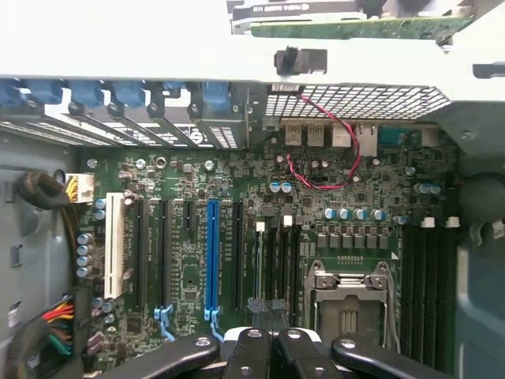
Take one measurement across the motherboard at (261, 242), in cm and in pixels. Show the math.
True size: about 27.6 cm
Edge pixels: (80, 255), (403, 233)
Size in the image = sqrt((403 - 80)^2 + (255 - 233)^2) = 324 px
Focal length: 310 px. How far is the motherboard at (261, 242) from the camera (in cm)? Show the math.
Distance from the camera = focal length * true size / size in the image = 310 * 27.6 / 324 = 26.4 cm
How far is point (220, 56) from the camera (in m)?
0.116
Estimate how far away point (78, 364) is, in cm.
23.8
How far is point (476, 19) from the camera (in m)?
0.204
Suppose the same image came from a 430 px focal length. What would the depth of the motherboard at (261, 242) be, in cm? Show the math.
Distance from the camera = focal length * true size / size in the image = 430 * 27.6 / 324 = 36.6 cm
